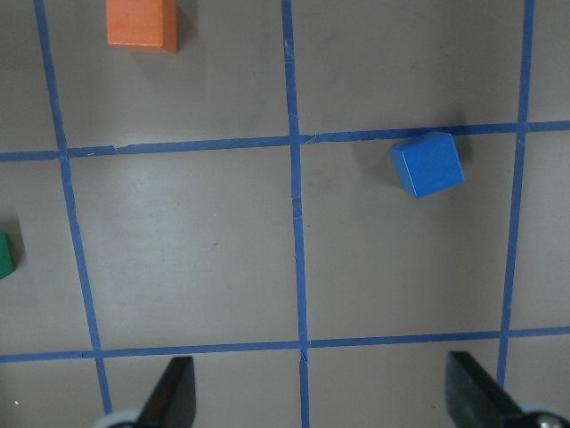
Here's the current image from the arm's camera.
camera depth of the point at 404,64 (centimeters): 41.0
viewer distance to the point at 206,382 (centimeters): 50.0
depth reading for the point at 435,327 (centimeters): 48.2
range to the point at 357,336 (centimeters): 48.5
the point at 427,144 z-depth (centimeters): 38.1
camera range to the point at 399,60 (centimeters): 40.9
